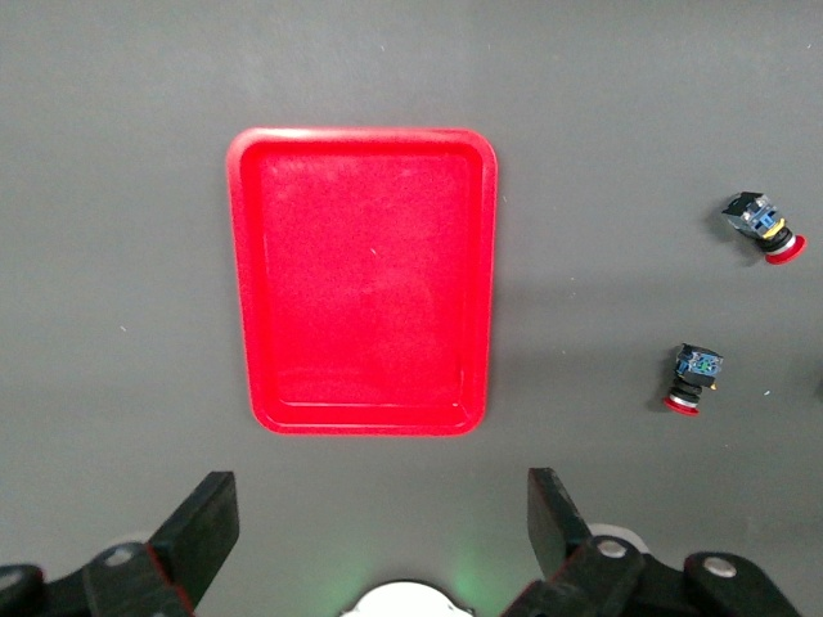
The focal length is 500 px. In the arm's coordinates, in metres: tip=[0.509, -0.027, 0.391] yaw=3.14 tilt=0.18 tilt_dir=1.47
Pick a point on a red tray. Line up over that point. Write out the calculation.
Red tray: at (364, 225)
Spot straight below the gripper: (412, 276)
Offset right in the image ≈ -0.049 m
Offset up in the image ≈ 0.057 m
Image right, in the arm's axes = (cos(yaw), sin(yaw)) = (cos(3.14), sin(3.14)) = (-1.000, 0.002)
Image up, in the arm's axes = (-sin(yaw), cos(yaw)) = (-0.002, -1.000)
Move = offset right × image right + offset up × image up = -0.049 × (-1.000, 0.002) + 0.057 × (-0.002, -1.000) = (0.049, -0.057) m
New position = tip + move = (0.509, -0.027) + (0.049, -0.057) = (0.558, -0.084) m
Distance to move = √(0.049² + (-0.057)²) = 0.075 m
Lined up before moving (within 0.02 m)? 0.075 ≥ 0.02, so no
